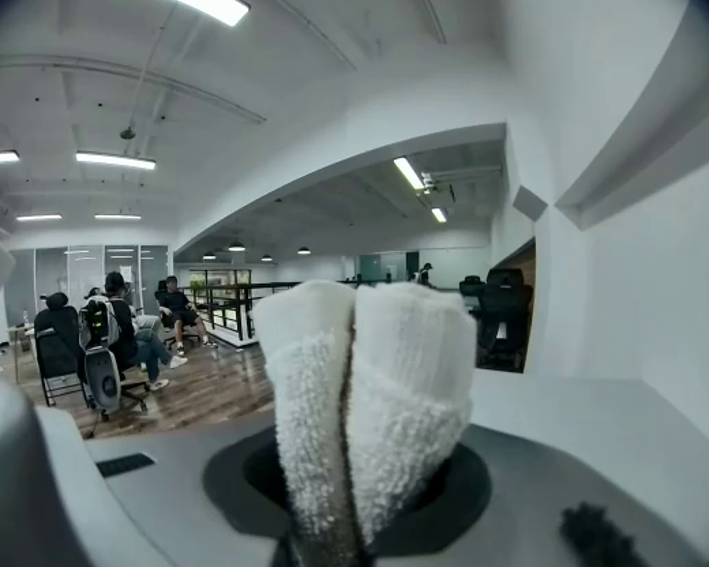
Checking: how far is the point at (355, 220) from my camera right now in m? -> Its depth is about 5.7m.
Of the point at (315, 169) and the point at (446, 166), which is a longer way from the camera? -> Looks like the point at (446, 166).
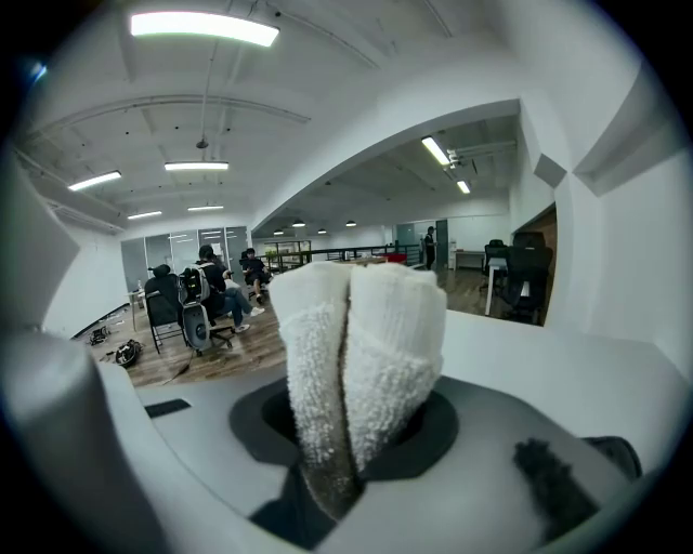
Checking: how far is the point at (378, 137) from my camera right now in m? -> Its depth is about 1.4m.
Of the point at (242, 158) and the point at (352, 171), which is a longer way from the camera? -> Looks like the point at (352, 171).
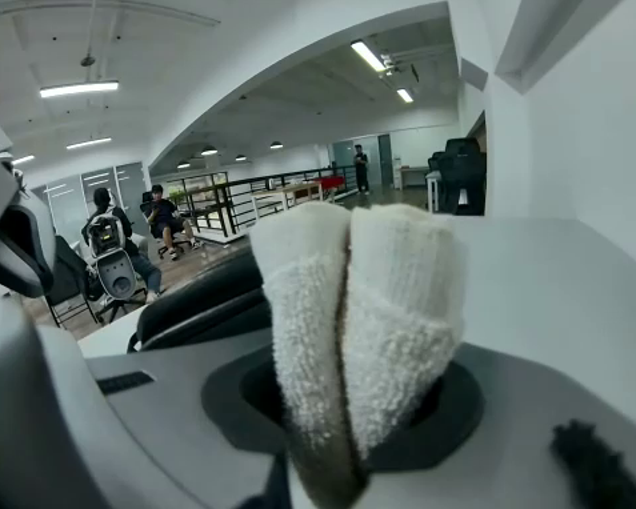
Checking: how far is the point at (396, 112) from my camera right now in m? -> Its depth is about 4.4m.
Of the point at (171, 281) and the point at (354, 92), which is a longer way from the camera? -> Looks like the point at (354, 92).
